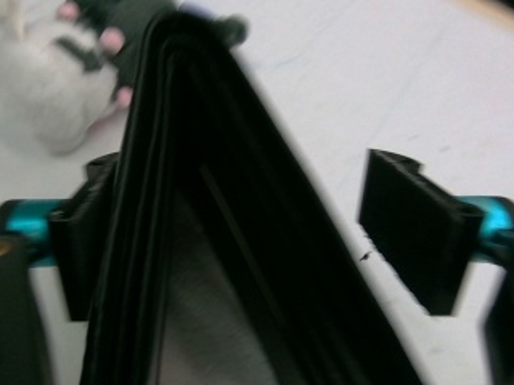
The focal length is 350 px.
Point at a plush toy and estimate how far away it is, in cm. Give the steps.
Location: (50, 72)
Edge pixels: (1, 100), (76, 25)
Size in the image = sqrt((76 - 1)^2 + (100 - 25)^2) = 106 px
Real size ≈ 4.6 cm
Depth = focal length * real size / size in the image = 350 * 4.6 / 106 = 15.2 cm
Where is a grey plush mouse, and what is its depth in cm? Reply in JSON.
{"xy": [119, 18], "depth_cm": 15.9}
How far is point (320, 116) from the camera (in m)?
0.216
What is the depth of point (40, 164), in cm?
17.4
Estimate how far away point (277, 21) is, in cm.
25.4
